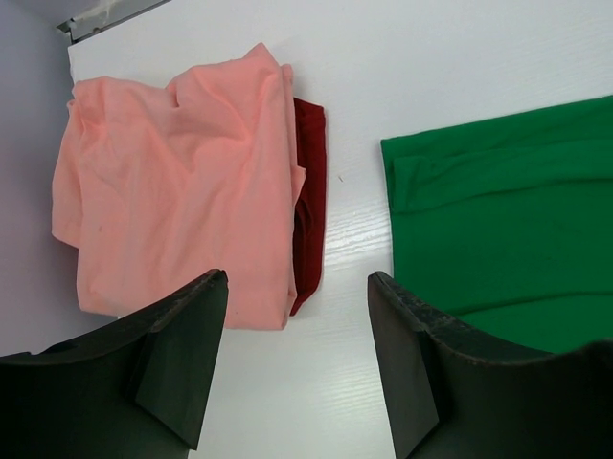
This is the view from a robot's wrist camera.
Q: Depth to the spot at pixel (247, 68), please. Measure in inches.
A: 12.3
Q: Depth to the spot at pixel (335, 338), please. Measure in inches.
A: 13.9
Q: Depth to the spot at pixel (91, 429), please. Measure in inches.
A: 2.5
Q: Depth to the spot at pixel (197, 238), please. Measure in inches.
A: 13.2
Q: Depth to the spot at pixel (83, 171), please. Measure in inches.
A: 14.7
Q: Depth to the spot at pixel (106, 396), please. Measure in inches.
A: 2.6
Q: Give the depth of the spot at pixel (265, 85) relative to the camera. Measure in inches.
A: 12.4
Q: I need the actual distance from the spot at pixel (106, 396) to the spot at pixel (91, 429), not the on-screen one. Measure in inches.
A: 0.2
